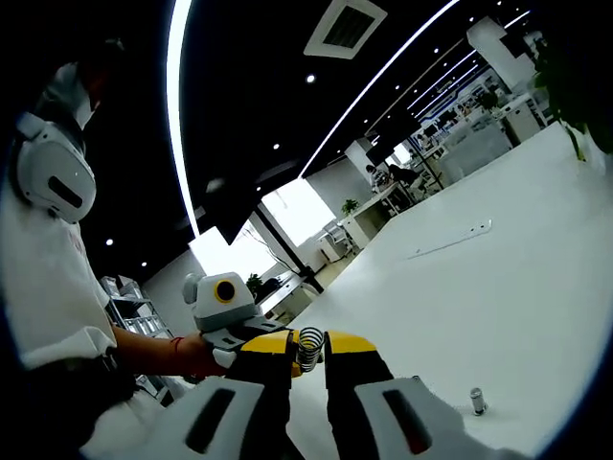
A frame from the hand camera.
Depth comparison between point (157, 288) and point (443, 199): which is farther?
point (157, 288)
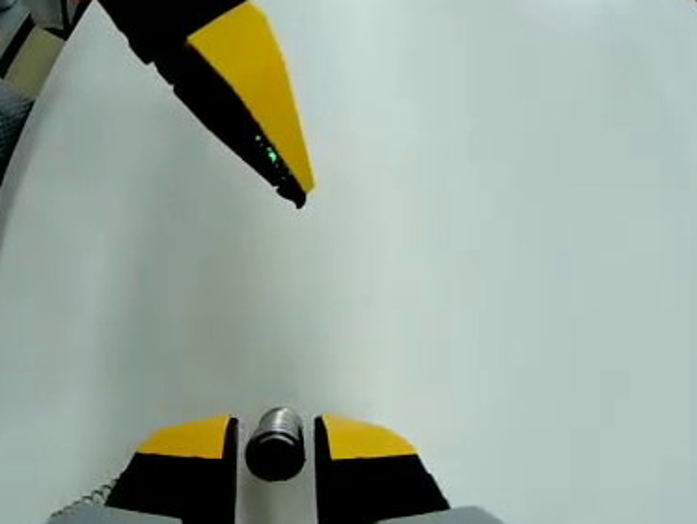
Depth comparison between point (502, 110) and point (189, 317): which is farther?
point (502, 110)
